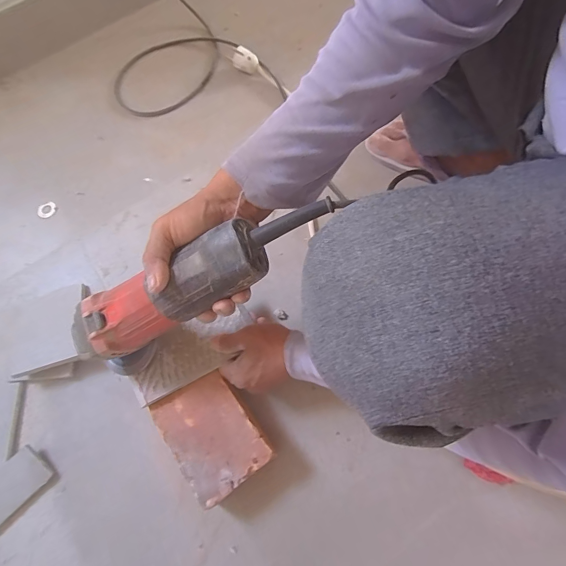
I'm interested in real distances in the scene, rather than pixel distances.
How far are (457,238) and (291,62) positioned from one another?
691 mm

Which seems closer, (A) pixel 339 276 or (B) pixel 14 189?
(A) pixel 339 276

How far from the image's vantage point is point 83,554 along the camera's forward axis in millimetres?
411

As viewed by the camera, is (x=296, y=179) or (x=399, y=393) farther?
(x=296, y=179)

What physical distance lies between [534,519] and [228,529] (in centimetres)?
34.1

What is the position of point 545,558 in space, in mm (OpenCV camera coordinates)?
(280, 295, 391)

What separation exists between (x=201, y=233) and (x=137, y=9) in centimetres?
72.4

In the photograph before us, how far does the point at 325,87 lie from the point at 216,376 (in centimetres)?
32.5

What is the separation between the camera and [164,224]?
0.311m

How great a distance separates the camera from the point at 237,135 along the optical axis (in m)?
0.642

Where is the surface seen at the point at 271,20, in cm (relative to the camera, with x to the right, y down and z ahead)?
(-2.5, -53.0, 75.9)

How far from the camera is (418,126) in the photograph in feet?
1.625

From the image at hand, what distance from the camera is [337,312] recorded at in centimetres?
15.9

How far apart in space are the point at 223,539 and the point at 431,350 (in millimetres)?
409

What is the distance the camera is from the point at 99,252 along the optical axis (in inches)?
22.04

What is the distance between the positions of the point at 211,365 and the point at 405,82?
349 millimetres

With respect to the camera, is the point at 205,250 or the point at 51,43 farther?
the point at 51,43

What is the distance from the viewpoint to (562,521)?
401mm

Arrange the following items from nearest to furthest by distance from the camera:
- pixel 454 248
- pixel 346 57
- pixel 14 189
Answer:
pixel 454 248
pixel 346 57
pixel 14 189

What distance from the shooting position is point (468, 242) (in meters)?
0.139

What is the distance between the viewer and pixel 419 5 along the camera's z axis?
0.927ft

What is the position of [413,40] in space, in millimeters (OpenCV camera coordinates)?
(102, -189, 296)

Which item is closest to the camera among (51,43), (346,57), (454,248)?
(454,248)
